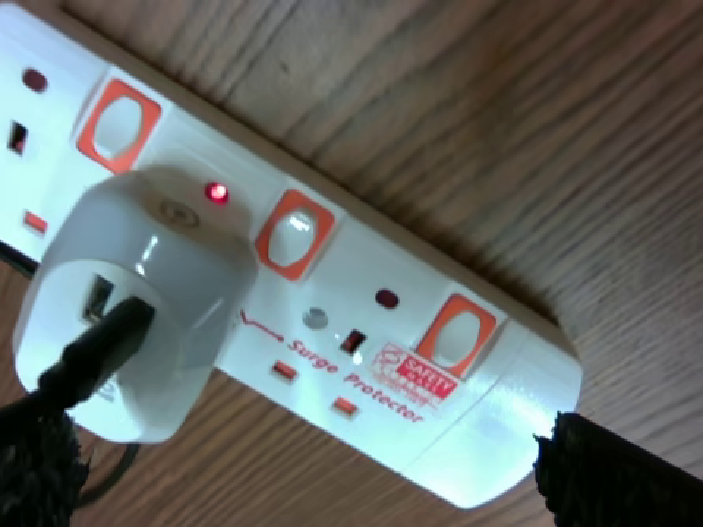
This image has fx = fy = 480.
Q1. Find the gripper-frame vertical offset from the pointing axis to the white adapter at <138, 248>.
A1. up 1.2 in

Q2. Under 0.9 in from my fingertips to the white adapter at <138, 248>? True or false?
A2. false

